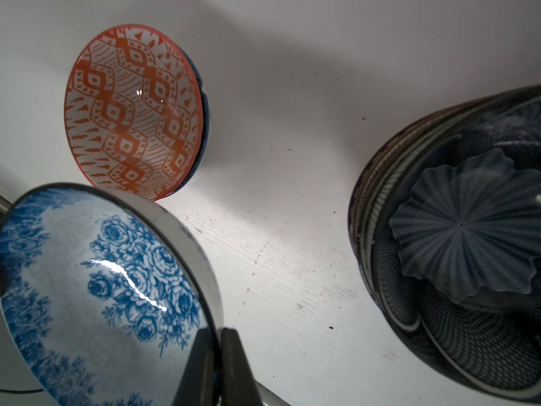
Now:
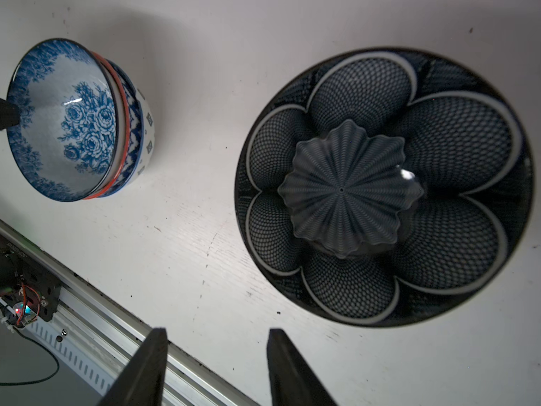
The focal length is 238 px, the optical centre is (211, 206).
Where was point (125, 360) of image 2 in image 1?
hidden
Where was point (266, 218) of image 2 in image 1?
[385, 259]
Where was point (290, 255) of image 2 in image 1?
[404, 298]
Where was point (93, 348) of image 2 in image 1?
hidden
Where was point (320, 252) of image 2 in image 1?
[432, 294]
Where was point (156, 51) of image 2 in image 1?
[213, 27]
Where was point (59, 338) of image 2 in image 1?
hidden
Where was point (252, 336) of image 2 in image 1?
[298, 347]
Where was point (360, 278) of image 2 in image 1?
[489, 332]
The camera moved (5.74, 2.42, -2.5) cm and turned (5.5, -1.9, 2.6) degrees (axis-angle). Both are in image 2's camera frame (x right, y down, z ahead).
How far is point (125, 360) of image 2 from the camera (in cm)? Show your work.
Match in image 1: hidden, so can't triangulate
Depth by eye ≈ 31.3 cm
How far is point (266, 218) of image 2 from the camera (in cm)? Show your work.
Match in image 1: (385, 259)
Lens distortion: small
With the camera's turn undone = (385, 259) rotated by (-5.5, 1.9, -2.6) degrees = (405, 277)
Shift in x = 405 − 266 = 139 px
Pixels from centre = 405 − 211 = 194 px
Depth = (focal length × move right − pixels from centre × move ahead) / shift = (238 × 5.74 − 194 × (-2.5)) / 139 = (1366.12 − (-485)) / 139 = 1851.12 / 139 = 13.3 cm
